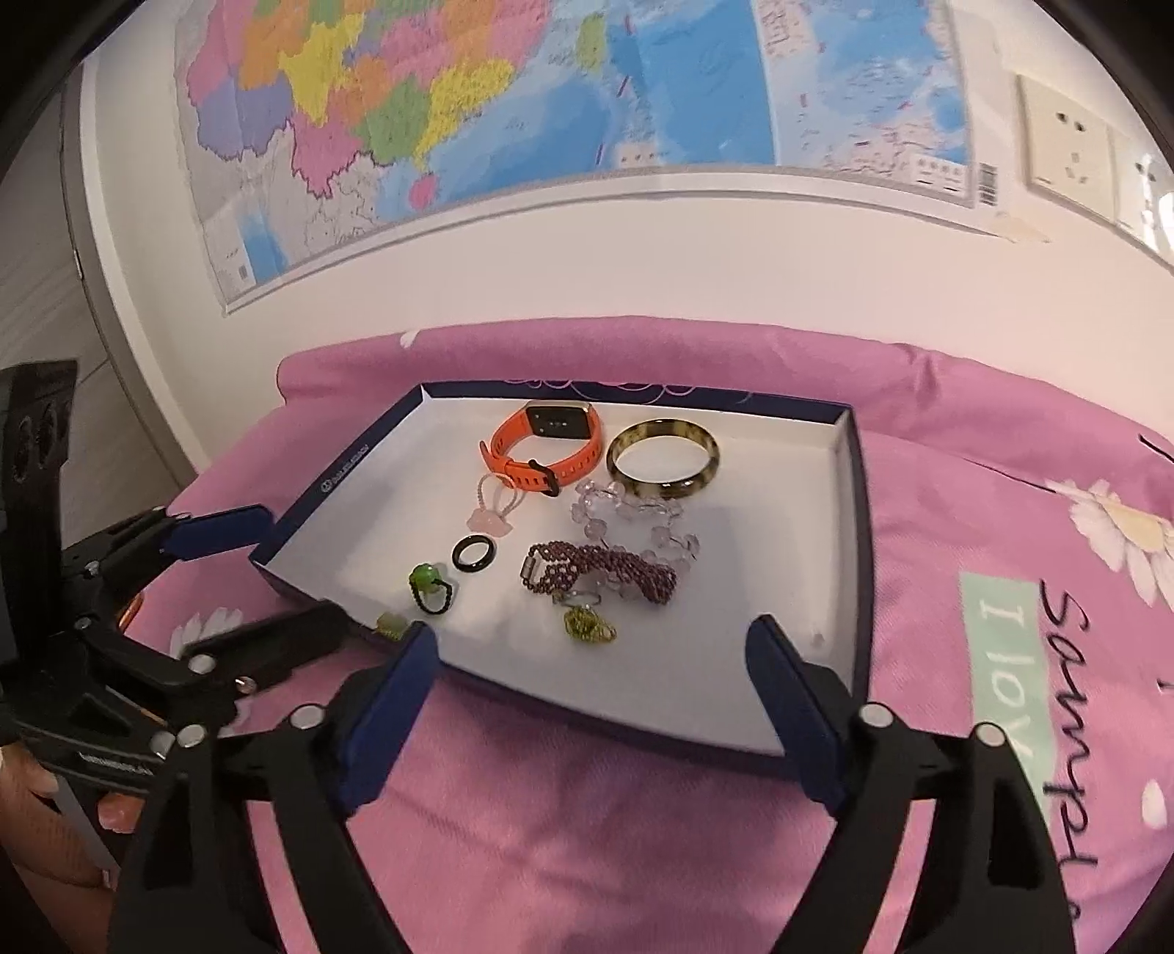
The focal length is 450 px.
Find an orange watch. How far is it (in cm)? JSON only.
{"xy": [544, 419], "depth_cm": 27.3}
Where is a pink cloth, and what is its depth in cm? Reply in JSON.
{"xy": [519, 833], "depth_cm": 12.3}
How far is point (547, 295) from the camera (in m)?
0.331
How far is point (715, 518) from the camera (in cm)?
21.0
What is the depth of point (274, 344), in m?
0.510
